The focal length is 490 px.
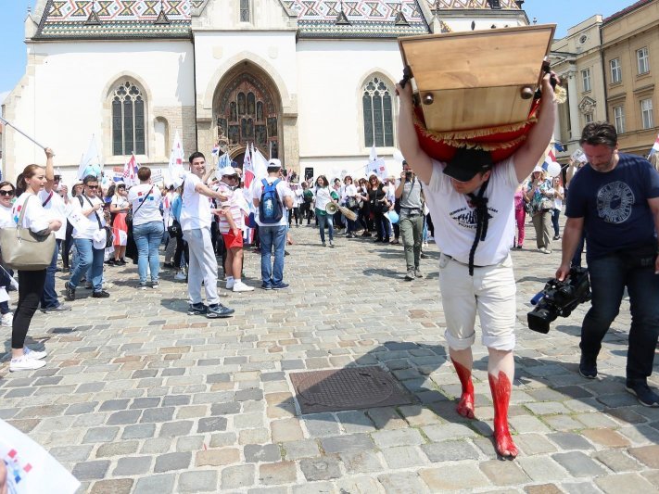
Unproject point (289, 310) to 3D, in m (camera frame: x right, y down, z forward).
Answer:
(-0.53, 0.84, 6.59)

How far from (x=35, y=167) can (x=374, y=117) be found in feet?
81.7

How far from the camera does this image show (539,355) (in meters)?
4.41

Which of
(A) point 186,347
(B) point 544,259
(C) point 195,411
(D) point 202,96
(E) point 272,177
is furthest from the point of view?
(D) point 202,96

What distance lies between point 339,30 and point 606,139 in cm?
2727

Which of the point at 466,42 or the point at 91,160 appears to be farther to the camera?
the point at 91,160

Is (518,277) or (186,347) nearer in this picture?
(186,347)

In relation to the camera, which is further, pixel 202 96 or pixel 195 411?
pixel 202 96

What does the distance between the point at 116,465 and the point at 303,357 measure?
208cm

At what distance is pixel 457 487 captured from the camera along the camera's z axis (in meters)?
2.40

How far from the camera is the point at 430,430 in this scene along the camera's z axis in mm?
3005

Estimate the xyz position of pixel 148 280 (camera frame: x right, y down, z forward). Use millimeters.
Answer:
(-3440, 635, 9346)

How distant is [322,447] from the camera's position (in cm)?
283

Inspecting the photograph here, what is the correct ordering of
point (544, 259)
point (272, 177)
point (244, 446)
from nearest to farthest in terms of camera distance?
1. point (244, 446)
2. point (272, 177)
3. point (544, 259)

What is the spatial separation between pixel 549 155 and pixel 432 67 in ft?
46.2

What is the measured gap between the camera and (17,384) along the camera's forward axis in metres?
4.09

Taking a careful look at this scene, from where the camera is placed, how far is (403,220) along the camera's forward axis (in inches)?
337

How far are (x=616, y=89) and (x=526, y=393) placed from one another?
126 ft

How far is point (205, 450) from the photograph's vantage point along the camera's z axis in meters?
2.82

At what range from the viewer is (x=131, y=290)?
27.9 feet

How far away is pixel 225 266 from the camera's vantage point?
332 inches

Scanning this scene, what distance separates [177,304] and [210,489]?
506 centimetres

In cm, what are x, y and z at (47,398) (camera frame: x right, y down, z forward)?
(-214, 115, 373)
